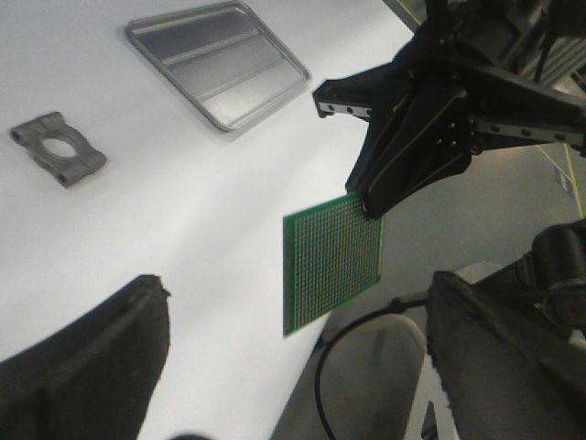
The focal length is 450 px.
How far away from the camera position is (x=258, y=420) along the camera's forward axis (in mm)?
309

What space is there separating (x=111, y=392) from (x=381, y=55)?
0.896 m

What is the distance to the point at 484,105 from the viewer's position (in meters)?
0.232

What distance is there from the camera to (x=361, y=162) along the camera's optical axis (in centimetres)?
22.3

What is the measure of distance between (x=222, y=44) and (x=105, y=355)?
0.520m

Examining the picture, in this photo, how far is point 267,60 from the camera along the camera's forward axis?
597 millimetres

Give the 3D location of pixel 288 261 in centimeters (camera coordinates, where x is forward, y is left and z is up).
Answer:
(19.1, 0.2, -2.6)

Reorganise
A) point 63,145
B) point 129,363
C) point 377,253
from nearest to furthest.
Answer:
point 129,363, point 377,253, point 63,145

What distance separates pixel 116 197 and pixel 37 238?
6.6cm

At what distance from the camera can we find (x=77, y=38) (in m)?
0.407

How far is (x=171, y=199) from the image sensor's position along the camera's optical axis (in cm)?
37.0

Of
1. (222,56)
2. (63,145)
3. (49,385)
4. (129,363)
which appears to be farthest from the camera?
(222,56)

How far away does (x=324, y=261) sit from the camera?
8.23 inches

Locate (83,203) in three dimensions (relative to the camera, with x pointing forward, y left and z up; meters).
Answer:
(0.320, 0.149, -0.002)

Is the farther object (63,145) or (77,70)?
(77,70)

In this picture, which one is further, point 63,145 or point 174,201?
point 174,201

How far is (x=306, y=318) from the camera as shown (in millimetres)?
210

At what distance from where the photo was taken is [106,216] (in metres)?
0.325

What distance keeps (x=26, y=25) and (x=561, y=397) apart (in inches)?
17.51

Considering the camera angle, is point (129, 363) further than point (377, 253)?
No

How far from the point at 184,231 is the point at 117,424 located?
0.915ft

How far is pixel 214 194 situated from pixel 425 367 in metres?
0.297

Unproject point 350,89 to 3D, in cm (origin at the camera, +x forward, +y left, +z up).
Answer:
(28.2, -3.5, 6.9)
